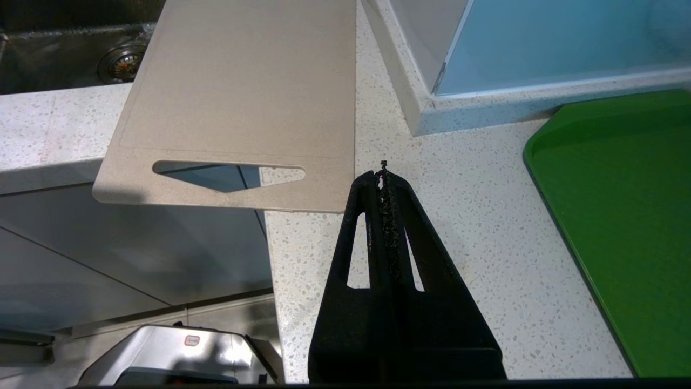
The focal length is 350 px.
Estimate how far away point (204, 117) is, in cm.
38.6
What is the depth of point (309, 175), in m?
0.368
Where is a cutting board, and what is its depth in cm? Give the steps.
Position in the image: (241, 100)
Endpoints: (126, 102), (354, 106)
Apparent size = √((354 − 126)² + (106 − 102)²) = 228 px
Actual size ≈ 25.6 cm
Depth = focal length × actual size ÷ apparent size = 350 × 25.6 ÷ 228 = 39.3 cm
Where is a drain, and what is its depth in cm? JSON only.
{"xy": [119, 65], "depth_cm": 68.1}
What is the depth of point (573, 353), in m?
0.310
